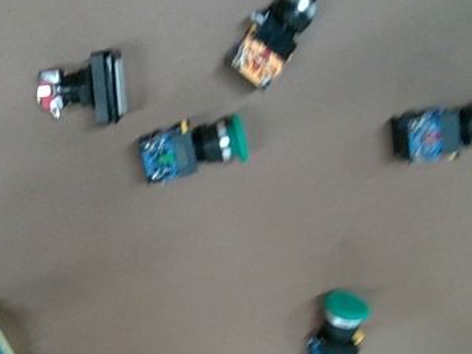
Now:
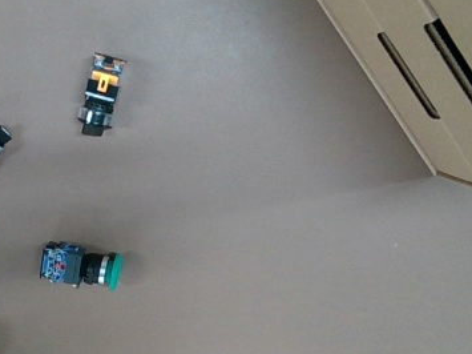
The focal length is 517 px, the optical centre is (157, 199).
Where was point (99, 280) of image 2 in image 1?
out of view
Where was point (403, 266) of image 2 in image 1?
out of view
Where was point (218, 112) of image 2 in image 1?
out of view
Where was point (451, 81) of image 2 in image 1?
out of view
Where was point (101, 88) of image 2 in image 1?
out of view
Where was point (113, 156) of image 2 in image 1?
out of view
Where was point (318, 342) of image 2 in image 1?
out of view
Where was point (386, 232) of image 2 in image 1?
out of view
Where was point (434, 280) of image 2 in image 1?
out of view
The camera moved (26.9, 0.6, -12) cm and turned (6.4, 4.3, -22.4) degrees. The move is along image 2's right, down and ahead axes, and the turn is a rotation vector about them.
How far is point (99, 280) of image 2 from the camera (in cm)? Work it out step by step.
Same point in image 1: out of view, so can't triangulate
Depth by eye ≈ 51.6 cm
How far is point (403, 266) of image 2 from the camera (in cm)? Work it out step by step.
Same point in image 1: out of view, so can't triangulate
Depth by eye ≈ 54.3 cm
